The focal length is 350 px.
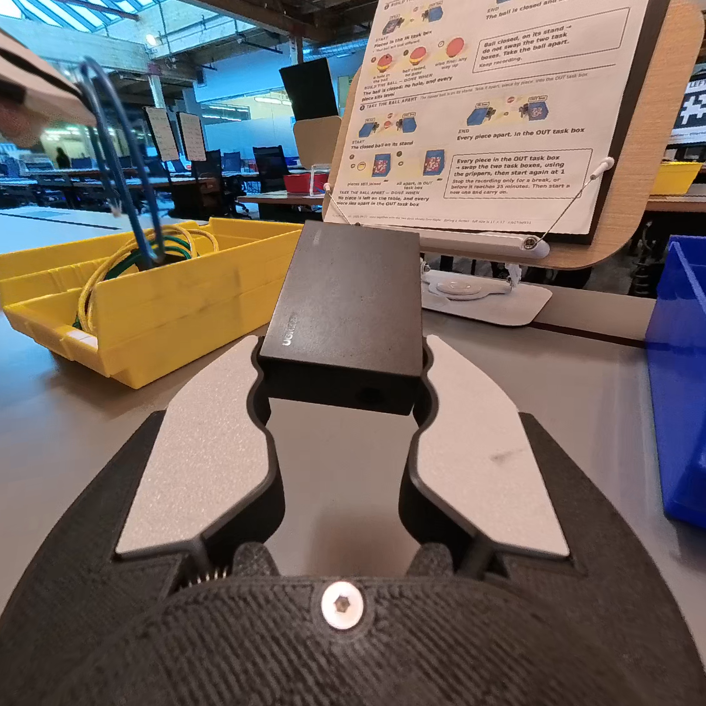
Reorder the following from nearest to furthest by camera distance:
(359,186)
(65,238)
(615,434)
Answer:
(615,434) → (359,186) → (65,238)

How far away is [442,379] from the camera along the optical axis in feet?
0.338

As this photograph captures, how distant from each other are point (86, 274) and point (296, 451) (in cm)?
36.9

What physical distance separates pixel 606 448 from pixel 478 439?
22.1cm

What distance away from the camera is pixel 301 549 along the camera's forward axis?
18.2 cm

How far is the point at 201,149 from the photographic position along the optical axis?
2.907 meters

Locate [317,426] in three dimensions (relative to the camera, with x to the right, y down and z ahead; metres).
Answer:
(-0.028, 0.057, 0.269)

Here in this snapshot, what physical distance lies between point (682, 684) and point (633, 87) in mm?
436

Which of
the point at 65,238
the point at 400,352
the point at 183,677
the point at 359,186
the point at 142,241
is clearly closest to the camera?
the point at 183,677

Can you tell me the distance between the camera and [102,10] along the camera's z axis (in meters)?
4.959

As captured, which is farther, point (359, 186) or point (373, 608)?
point (359, 186)

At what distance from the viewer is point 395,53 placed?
429 millimetres

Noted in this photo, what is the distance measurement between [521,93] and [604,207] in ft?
0.471

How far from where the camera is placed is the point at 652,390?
29.7cm

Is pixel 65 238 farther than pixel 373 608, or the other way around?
pixel 65 238

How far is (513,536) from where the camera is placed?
0.207 ft

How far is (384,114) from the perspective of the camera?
430mm

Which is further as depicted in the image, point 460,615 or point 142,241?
point 142,241

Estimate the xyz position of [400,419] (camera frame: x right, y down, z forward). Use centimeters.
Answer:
(3.7, 5.3, 27.4)

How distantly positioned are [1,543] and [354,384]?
0.226 m

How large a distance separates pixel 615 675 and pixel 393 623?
2.9 cm

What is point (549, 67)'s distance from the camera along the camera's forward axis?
35.0 cm

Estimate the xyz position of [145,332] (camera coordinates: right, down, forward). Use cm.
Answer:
(-18.0, -1.7, 29.9)
